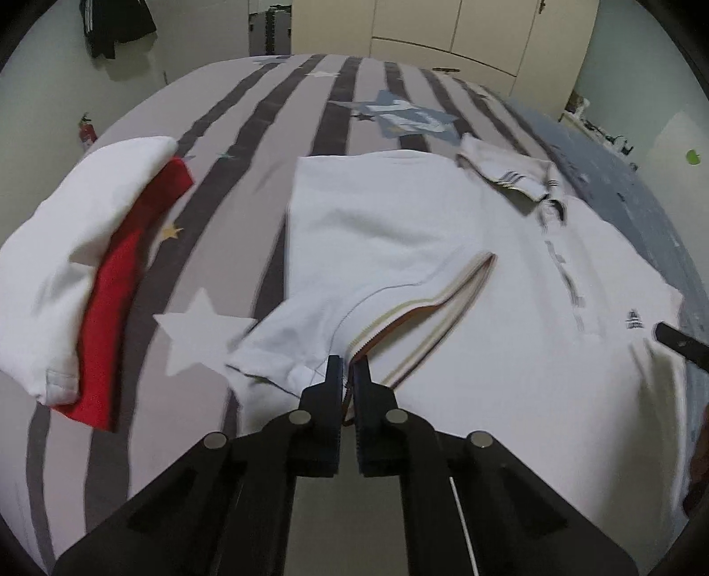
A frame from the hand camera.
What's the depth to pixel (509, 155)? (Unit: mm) About 303 millimeters
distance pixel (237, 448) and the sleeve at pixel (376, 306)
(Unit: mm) About 106 millimeters
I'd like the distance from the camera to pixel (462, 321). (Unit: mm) About 165 millimeters
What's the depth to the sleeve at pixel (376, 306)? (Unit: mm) About 151 millimeters
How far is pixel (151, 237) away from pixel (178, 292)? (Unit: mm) About 74 millimeters
